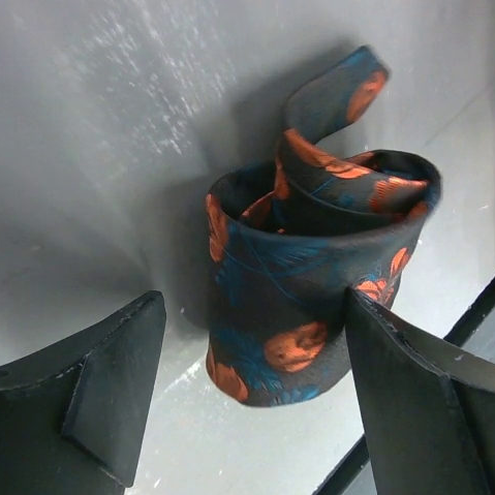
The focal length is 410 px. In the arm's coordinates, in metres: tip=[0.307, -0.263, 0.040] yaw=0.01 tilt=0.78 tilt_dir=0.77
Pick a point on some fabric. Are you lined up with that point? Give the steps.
Fabric: pixel (310, 224)
Where the gripper would land if it went straight down: (252, 300)
Offset right in the image ≈ 0.015 m
Offset up in the image ≈ 0.030 m
Image right, in the arm's axes = (cos(yaw), sin(yaw)) = (cos(0.01), sin(0.01)) = (1.000, 0.010)
Image up, in the arm's axes = (-sin(yaw), cos(yaw)) = (-0.010, 1.000)
Move = offset right × image right + offset up × image up = 0.015 × (1.000, 0.010) + 0.030 × (-0.010, 1.000) = (0.015, 0.030) m
New position = tip + move = (0.307, -0.263) + (0.015, 0.030) = (0.322, -0.233) m
Distance to move = √(0.015² + 0.030²) = 0.034 m
Lined up (within 0.02 m)? 0.034 ≥ 0.02, so no
